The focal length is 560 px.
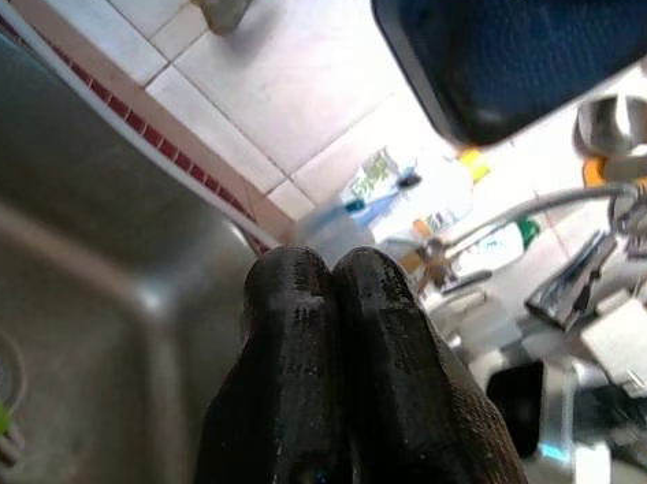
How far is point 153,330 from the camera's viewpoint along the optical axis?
0.530 meters

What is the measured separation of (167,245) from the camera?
20.51 inches

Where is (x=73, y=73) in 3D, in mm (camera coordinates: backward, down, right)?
(-400, -127, -188)

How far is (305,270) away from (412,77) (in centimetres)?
54.2

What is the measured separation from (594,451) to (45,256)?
441 mm

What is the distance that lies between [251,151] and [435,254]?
1.040 feet

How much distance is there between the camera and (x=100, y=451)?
0.421m

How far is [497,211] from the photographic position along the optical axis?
0.771 metres

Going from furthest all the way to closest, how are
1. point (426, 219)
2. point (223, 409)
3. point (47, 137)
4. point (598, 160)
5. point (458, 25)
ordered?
point (598, 160)
point (426, 219)
point (458, 25)
point (47, 137)
point (223, 409)

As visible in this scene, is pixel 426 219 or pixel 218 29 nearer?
pixel 218 29

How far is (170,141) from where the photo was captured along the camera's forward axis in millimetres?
492

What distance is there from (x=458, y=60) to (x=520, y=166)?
22.6cm

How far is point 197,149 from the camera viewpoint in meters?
0.541

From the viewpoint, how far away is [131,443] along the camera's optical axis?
0.451m

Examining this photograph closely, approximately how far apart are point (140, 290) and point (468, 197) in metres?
0.383

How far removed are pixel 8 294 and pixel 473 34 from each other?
478mm

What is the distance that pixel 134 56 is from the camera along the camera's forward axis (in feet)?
1.604

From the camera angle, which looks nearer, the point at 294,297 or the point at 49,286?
the point at 294,297

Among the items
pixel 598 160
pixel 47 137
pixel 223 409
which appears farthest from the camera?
pixel 598 160

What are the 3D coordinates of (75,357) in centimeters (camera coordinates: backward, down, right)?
(-45.2, 9.8, -20.9)

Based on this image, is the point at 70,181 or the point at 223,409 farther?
the point at 70,181

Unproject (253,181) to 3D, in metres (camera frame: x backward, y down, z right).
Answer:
(-0.625, -0.070, -0.080)

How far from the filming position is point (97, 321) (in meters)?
0.493
